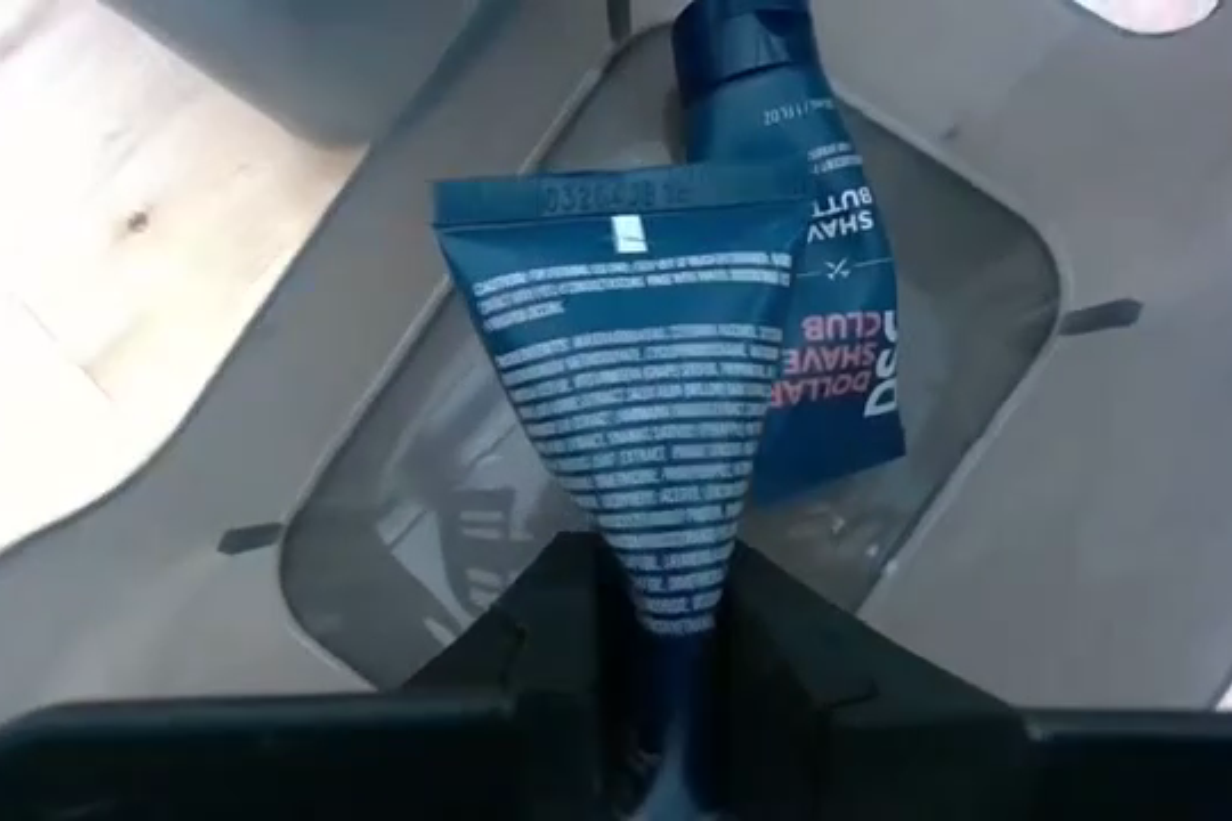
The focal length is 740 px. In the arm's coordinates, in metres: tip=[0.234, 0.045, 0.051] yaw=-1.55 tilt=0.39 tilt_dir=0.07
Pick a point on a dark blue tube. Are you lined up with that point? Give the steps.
Dark blue tube: pixel (628, 343)
Where the gripper would land: (644, 548)
Error right in the picture: about -0.003 m
Error up in the picture: about 0.026 m
Picture right, in the arm's axes = (cos(yaw), sin(yaw)) = (cos(-1.55), sin(-1.55)) = (0.021, -1.000)
Picture up, in the arm's axes = (-sin(yaw), cos(yaw)) = (1.000, 0.021)
Move = error right * picture right + error up * picture up = -0.003 * (0.021, -1.000) + 0.026 * (1.000, 0.021) = (0.026, 0.004) m
Goal = tip + move = (0.234, 0.045) + (0.026, 0.004) = (0.260, 0.049) m
Length of the move = sqrt(0.026^2 + 0.004^2) = 0.026 m
Lined up (within 0.02 m)? 0.026 >= 0.02, so no
